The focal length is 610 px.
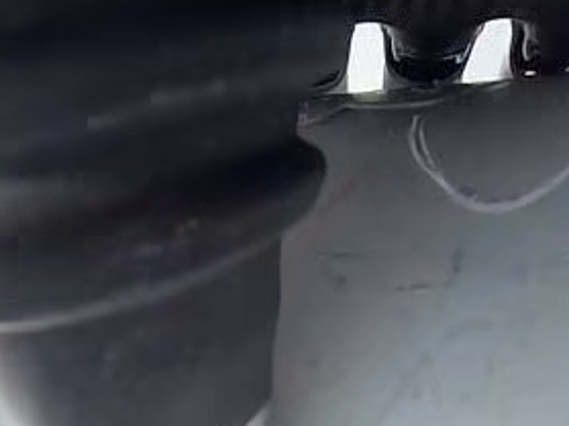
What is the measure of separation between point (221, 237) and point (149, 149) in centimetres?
1.1

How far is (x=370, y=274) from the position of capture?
0.082 m

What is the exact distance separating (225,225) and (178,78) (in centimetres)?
1.4

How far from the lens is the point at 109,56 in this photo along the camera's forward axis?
49mm

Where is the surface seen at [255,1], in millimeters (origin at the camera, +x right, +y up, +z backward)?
(-2, 17, -54)

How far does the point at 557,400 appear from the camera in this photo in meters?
0.079

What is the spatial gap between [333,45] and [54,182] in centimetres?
3.0

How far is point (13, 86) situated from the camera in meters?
0.049

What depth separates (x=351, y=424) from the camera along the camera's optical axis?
0.083m

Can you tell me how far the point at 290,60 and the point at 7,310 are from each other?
35mm

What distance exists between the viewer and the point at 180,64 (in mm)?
52

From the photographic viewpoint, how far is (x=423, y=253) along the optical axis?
82 millimetres

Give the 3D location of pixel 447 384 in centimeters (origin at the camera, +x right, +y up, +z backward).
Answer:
(2.2, -2.3, -8.1)

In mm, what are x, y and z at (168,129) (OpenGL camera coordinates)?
(-10, 7, -53)

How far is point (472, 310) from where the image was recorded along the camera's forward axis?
0.267 ft

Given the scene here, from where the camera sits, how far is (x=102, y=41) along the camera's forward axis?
1.94 inches
